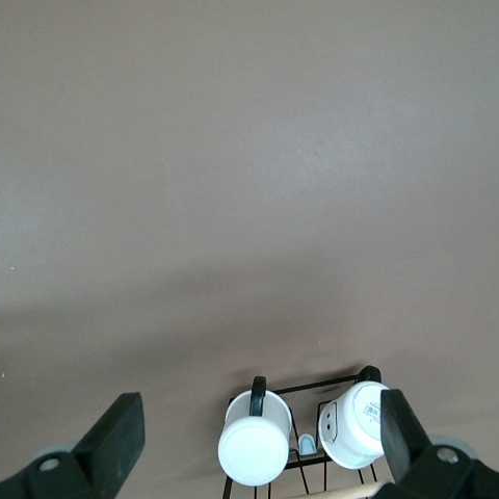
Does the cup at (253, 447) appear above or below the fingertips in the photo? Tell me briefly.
In the photo, the cup at (253, 447) is below the fingertips.

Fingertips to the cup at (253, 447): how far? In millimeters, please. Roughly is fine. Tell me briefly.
354 mm away.

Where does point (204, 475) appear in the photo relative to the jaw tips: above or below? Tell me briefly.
In the photo, point (204, 475) is below the jaw tips.

